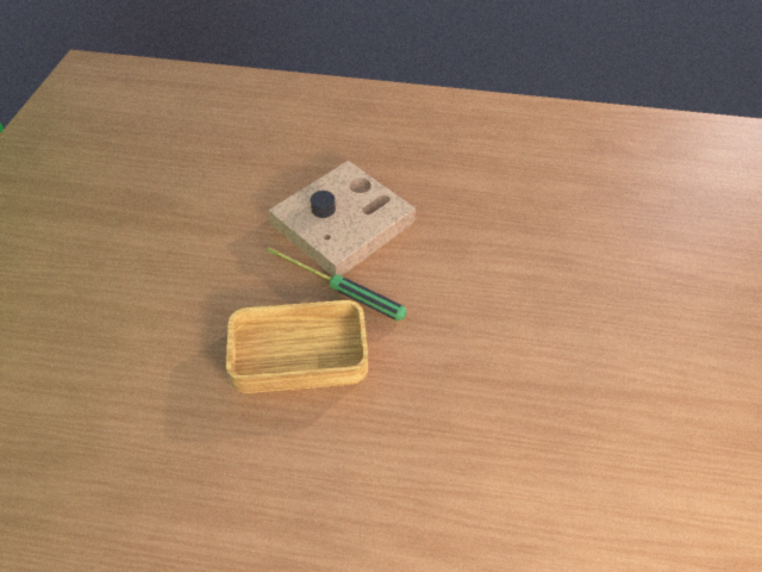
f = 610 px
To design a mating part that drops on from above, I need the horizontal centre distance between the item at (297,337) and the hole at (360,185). 16.7 cm
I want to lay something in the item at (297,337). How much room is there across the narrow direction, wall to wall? 5.4 cm
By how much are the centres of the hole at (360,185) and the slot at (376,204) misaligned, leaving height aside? 2.8 cm
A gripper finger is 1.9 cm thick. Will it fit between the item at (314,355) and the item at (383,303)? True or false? false
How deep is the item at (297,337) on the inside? 1.7 cm
